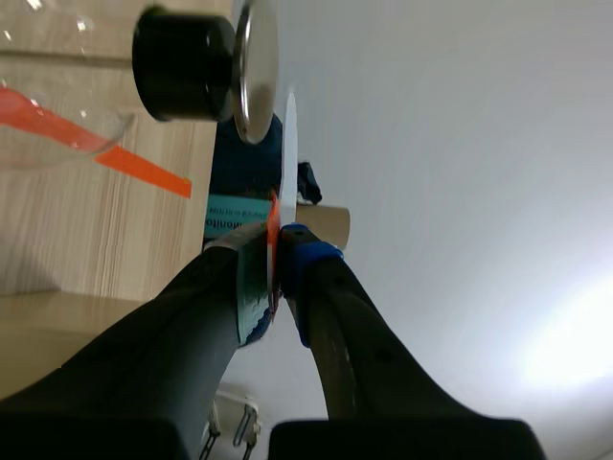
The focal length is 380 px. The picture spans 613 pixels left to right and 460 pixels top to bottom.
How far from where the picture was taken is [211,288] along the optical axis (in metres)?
0.085

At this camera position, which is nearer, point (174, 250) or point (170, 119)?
point (170, 119)

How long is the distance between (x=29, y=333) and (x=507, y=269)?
1352mm

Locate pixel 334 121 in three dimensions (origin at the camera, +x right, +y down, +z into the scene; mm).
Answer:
(60, -289, 1018)

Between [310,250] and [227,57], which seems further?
[227,57]

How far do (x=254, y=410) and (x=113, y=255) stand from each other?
1.980 meters

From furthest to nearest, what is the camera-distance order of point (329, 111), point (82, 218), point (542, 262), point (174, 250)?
1. point (542, 262)
2. point (329, 111)
3. point (174, 250)
4. point (82, 218)

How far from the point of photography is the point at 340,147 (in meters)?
1.061

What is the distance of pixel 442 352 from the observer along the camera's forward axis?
1609 millimetres

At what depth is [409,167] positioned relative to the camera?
107.1 cm

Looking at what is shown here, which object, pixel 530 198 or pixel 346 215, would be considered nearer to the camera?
pixel 346 215

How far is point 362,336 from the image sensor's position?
71mm

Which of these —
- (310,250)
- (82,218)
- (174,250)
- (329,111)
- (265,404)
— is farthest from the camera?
(265,404)

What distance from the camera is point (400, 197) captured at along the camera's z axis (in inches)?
44.76

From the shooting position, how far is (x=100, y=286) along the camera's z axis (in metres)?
0.297

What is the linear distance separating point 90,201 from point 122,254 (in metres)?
0.062

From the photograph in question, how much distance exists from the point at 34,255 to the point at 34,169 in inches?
2.09

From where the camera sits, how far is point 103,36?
0.121 meters

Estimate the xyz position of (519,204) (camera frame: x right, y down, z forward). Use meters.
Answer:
(0.610, -0.068, 1.096)

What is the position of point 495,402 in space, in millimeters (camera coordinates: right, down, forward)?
(902, 859, 1827)

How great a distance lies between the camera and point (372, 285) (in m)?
1.390

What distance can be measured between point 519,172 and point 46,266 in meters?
1.107

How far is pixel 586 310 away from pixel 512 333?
10.48 inches
